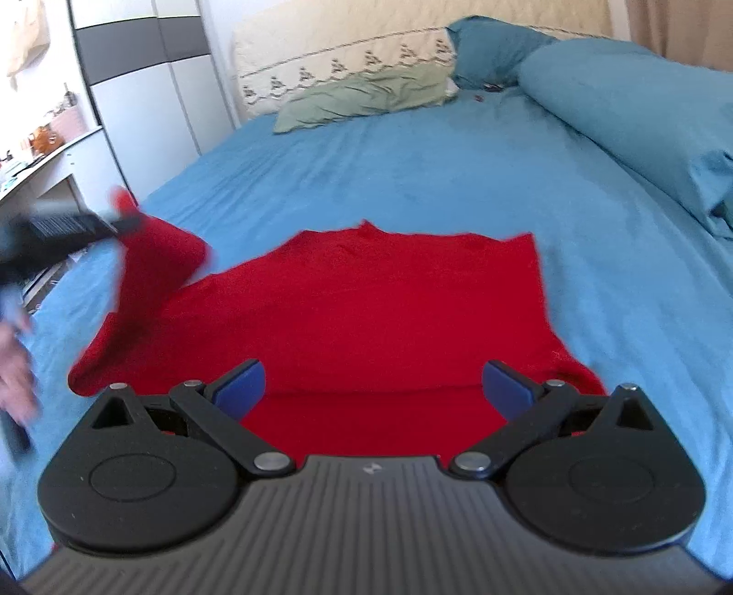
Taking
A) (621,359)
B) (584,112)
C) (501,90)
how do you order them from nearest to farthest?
(621,359)
(584,112)
(501,90)

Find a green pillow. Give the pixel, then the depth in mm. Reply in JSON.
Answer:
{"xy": [362, 99], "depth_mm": 1029}

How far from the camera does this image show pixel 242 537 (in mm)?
40

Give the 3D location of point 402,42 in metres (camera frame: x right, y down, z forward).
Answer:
(0.123, -1.051, 1.138)

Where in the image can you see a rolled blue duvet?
[642, 119]

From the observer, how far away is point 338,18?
3.661 feet

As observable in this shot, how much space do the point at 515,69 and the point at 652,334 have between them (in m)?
1.18

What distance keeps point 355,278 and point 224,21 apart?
175.8cm

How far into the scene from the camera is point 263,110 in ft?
4.54

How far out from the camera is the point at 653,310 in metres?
0.25

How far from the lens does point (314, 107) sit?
3.577 feet

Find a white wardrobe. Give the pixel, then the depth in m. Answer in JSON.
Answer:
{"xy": [138, 96], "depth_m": 0.896}

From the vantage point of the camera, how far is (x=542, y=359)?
24.1 cm

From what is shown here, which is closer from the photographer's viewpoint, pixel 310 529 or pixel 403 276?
pixel 310 529

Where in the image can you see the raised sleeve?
(156, 266)

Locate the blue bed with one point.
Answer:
(412, 170)

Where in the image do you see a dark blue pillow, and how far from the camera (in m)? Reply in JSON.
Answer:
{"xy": [490, 51], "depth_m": 1.002}

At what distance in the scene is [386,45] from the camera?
45.50 inches

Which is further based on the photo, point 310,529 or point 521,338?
point 521,338

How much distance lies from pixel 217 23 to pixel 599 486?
201.4 cm

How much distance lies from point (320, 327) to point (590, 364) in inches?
9.74

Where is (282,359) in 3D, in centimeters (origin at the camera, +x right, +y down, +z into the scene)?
(-8.3, 6.1, 29.9)

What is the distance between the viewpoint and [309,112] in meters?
1.09
